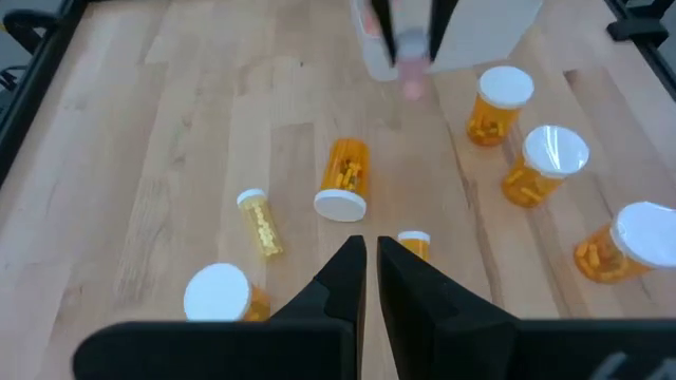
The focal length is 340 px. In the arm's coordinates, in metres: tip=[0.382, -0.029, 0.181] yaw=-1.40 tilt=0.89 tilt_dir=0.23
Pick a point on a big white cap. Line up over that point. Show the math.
Big white cap: at (217, 299)
Where the gripper would land: (372, 338)
Gap right in the picture ≈ -0.102 m
Gap up in the picture ≈ 0.018 m
Picture right, in the arm's axes = (cos(yaw), sin(yaw)) = (cos(-1.40), sin(-1.40)) = (0.170, -0.985)
Picture up, in the arm's axes = (-sin(yaw), cos(yaw)) = (0.985, 0.170)
Move = gap right · picture right + gap up · picture up = -0.102 · (0.170, -0.985) + 0.018 · (0.985, 0.170) = (0.000, 0.104) m
New position = tip + move = (0.382, -0.029) + (0.000, 0.104) = (0.382, 0.075) m
Length of the move = √(0.000² + 0.104²) = 0.104 m
Already lined up (within 0.02 m)? 0.104 ≥ 0.02, so no
